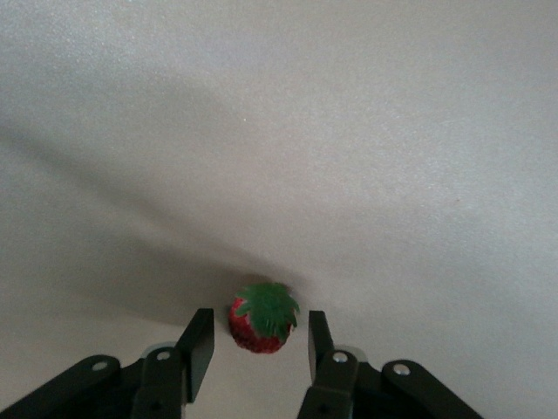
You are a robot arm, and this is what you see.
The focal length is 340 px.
Determine whether the strawberry is narrower than 1.5 cm.
No
Find the depth of the strawberry. No need to be exact. Use a full sentence.
The image puts the strawberry at a depth of 15 cm.
